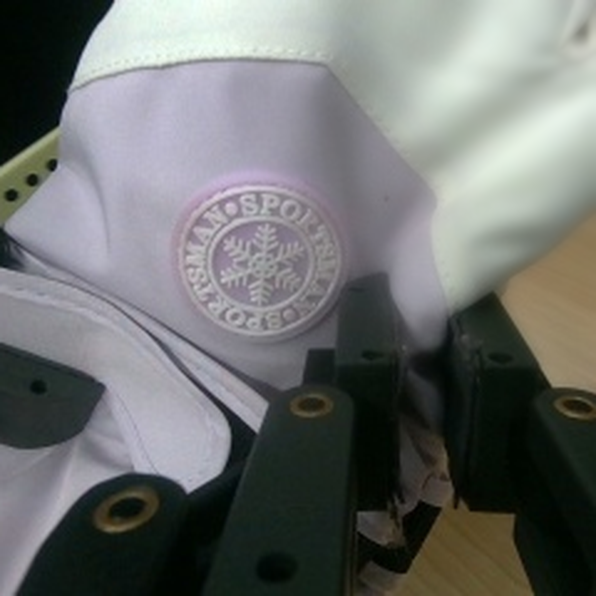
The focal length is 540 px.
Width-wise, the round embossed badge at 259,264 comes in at 1.0 inches.
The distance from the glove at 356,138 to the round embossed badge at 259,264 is 1.0 inches.
